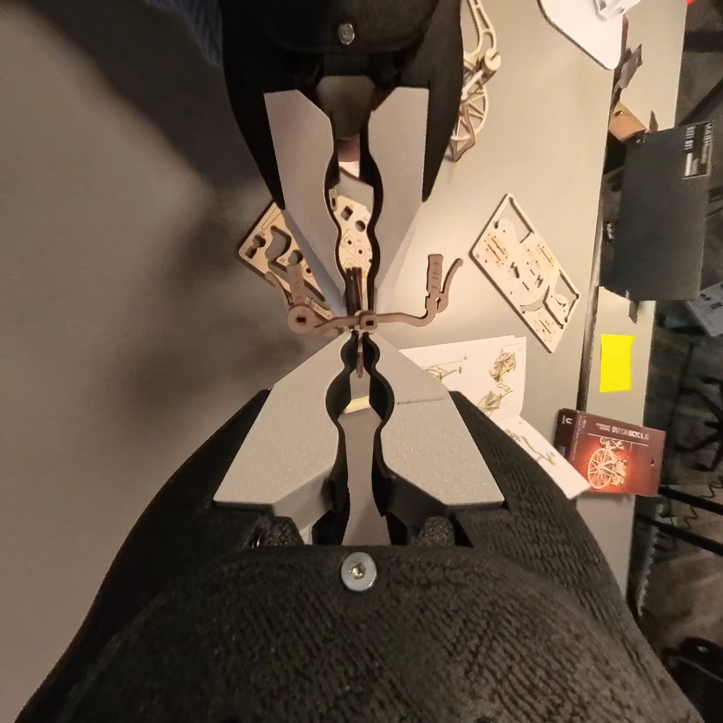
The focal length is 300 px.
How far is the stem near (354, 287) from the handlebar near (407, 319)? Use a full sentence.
From the stem near (354, 287) to the handlebar near (407, 319) it is 1.5 inches.

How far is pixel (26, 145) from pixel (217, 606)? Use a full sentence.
From pixel (26, 145) to pixel (217, 606) it is 9.7 inches.

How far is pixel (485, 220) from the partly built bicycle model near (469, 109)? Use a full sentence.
From pixel (485, 220) to the partly built bicycle model near (469, 109) it is 3.7 inches.

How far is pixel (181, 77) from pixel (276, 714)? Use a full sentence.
From pixel (181, 77) to pixel (276, 714) it is 11.4 inches.

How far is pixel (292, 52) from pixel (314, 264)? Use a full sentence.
From pixel (292, 52) to pixel (314, 264) it is 3.0 inches.

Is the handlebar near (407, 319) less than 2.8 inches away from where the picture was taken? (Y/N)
N

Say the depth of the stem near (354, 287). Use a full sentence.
The stem near (354, 287) appears at a camera distance of 6.1 inches.

